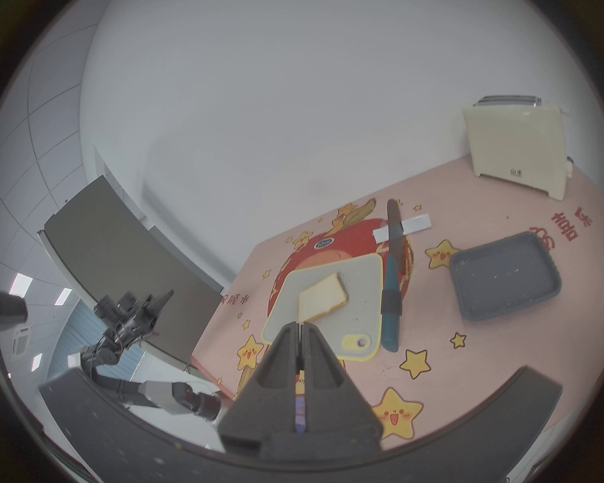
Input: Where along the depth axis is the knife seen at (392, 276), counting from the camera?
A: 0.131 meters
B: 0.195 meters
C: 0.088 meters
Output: B
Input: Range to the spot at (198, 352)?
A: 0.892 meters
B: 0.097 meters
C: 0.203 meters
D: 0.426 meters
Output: D
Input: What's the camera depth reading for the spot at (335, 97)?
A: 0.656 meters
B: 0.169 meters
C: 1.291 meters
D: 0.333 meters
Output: D
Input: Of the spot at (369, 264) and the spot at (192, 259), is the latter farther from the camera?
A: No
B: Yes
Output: B
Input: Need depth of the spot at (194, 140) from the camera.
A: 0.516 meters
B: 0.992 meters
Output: A
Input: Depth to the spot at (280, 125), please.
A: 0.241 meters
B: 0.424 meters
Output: B
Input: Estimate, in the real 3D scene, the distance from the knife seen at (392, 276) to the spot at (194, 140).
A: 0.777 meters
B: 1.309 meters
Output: A
